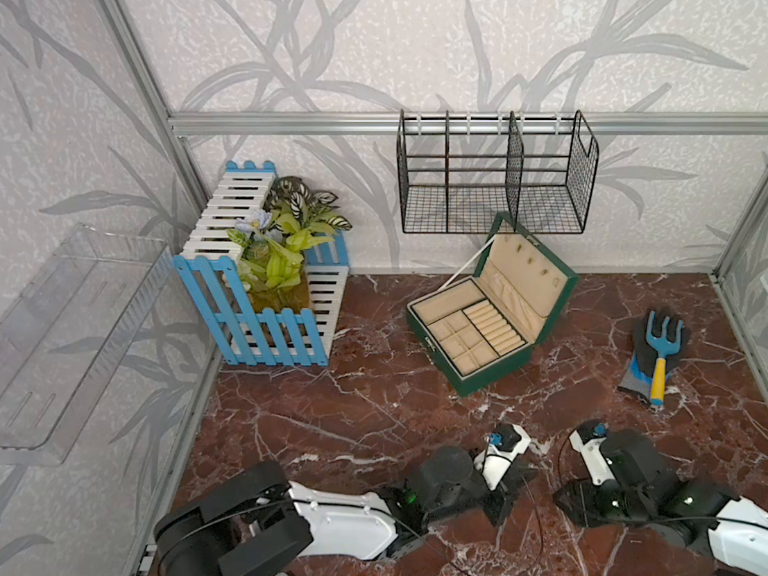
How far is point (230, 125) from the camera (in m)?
0.96
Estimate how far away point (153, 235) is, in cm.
95.4
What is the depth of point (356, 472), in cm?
91.9
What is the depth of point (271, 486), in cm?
48.3
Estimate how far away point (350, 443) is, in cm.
95.3
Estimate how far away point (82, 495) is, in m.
0.78
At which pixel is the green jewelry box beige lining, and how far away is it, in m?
(476, 328), 1.052 m
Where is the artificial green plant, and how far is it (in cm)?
(271, 243), 89.9 cm
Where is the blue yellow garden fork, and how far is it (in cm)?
(663, 344), 107.3 cm
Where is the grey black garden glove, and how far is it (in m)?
(636, 383), 1.030 m
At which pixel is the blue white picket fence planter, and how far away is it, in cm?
(209, 265), 86.4 cm
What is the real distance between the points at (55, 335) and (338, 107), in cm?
59.4
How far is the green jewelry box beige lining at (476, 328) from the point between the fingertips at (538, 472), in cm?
34.7
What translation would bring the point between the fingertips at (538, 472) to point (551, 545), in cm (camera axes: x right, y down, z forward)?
2.8, 13.2, 4.0
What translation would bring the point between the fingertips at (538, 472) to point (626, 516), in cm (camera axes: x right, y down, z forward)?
10.4, 2.9, -9.9
